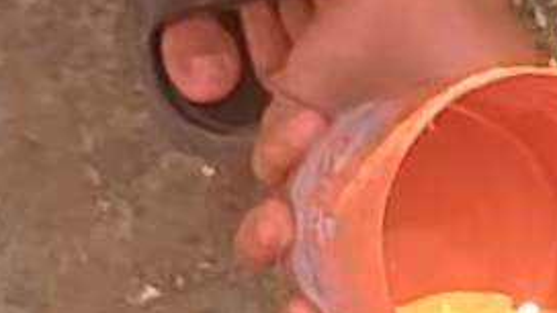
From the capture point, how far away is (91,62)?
0.584 metres

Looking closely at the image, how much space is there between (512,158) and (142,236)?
0.666 ft

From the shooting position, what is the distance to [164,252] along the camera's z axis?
566mm

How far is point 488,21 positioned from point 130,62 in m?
0.188

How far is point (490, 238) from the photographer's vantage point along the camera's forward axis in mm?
411

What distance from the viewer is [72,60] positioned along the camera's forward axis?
1.918 ft

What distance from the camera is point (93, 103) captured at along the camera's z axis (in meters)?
0.580

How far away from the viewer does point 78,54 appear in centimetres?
58.5

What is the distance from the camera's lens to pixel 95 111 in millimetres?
580

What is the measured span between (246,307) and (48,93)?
12.7 cm

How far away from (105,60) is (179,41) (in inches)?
2.11

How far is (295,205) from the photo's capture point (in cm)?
40.6

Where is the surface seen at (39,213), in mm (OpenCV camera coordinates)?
(-101, 24, 568)

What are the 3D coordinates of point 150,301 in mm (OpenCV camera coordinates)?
(-54, 61, 562)

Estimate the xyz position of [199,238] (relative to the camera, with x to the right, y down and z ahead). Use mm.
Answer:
(-33, 35, 568)

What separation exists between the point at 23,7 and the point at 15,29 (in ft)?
0.036

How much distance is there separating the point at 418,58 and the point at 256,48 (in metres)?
0.111

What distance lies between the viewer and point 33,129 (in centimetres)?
57.7
